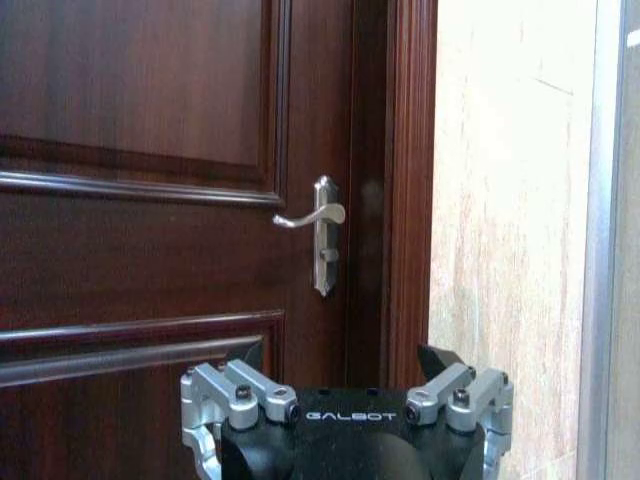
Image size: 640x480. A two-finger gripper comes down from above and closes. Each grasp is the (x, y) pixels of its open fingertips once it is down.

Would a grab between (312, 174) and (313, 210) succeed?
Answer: No

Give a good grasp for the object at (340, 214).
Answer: [[303, 204], [305, 232]]

